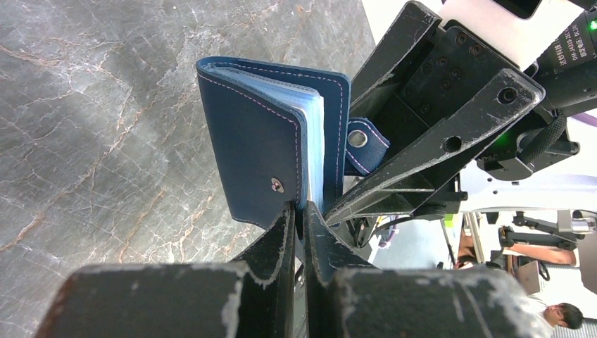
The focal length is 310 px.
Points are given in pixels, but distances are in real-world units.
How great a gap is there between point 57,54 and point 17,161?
7.3cm

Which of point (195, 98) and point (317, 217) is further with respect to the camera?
point (195, 98)

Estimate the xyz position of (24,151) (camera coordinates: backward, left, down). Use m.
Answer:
(-0.177, 0.164, -0.011)

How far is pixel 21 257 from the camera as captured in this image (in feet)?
0.561

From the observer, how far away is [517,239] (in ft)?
4.137

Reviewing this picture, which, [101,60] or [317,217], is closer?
[317,217]

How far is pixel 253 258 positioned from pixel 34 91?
0.639ft

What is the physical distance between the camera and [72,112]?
197mm

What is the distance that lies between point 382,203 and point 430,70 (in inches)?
3.34

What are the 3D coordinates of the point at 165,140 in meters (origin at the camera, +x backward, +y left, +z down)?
(-0.247, 0.112, -0.024)

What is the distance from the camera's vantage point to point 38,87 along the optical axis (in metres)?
0.185

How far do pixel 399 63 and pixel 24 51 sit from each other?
22.3 cm

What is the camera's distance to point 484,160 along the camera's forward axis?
27.5cm

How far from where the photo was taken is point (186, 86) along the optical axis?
0.880 feet

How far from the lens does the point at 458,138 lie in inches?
6.24

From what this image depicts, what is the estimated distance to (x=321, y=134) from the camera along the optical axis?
0.138 meters

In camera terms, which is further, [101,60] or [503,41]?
[101,60]
